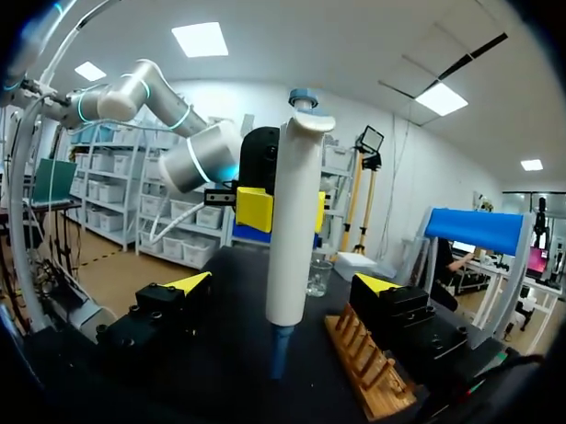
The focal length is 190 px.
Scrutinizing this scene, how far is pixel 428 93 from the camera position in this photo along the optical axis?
5.122 feet

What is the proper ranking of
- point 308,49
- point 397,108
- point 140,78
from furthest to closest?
1. point 397,108
2. point 308,49
3. point 140,78

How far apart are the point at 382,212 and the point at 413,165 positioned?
97.9cm

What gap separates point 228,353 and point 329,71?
260.7 cm

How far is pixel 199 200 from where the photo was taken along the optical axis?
7.591 ft

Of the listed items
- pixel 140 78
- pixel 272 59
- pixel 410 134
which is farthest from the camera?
pixel 410 134

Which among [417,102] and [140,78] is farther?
[417,102]

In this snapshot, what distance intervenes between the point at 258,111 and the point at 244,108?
200 millimetres

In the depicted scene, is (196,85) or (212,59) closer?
(212,59)

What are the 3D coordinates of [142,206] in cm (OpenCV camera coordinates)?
(-165.9, -5.6, 185.5)

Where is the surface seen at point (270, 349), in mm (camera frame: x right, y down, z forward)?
(-19, 208, 238)

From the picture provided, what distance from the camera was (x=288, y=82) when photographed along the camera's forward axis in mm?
2290

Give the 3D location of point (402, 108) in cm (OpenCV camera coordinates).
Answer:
(178.3, -152.4, 219.0)

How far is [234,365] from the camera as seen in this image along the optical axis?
19.1 cm

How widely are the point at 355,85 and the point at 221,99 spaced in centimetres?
186.1

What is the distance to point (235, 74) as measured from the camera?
2.195 meters

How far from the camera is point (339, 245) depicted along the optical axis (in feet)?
7.166

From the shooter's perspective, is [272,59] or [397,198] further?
[397,198]

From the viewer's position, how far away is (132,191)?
6.661 ft

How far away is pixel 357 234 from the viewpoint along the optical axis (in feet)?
8.121

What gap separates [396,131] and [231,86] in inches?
100.66

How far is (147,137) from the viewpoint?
6.391 ft

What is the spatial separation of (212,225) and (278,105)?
178.4 cm
